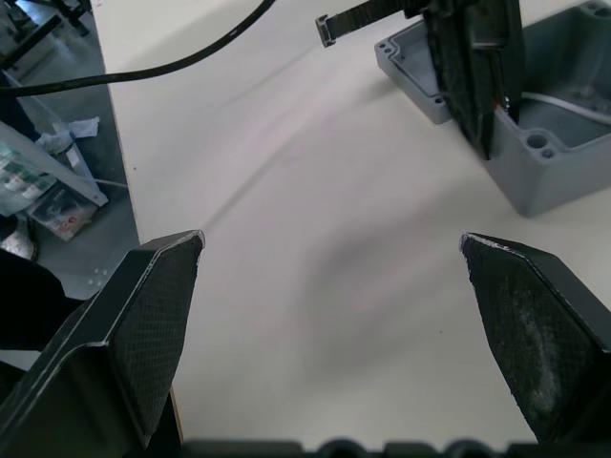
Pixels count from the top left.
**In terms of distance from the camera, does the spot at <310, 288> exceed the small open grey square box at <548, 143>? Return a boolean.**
true

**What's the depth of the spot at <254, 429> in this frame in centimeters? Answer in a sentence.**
It's 16.8cm away.

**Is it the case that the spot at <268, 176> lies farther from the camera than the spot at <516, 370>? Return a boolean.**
true

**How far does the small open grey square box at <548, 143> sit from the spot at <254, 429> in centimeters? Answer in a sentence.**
The distance is about 17.4cm.

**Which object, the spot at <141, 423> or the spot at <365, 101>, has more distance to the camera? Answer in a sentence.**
That's the spot at <365, 101>.

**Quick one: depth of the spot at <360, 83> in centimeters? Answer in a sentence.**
The depth is 25.8cm.

